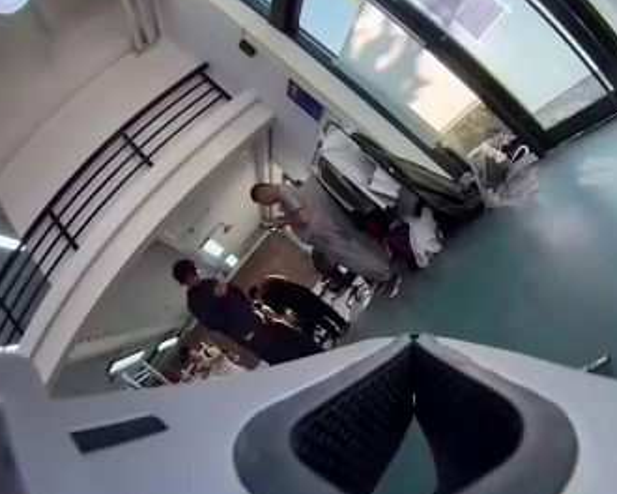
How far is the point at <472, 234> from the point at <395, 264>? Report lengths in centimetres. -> 120.3 centimetres
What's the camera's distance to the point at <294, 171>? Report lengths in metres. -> 4.137 metres
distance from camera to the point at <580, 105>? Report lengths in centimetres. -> 101.6 centimetres
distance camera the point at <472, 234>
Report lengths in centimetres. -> 184.8 centimetres
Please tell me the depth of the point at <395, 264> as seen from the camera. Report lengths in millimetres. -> 2989 millimetres
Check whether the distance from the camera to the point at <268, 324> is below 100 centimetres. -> no
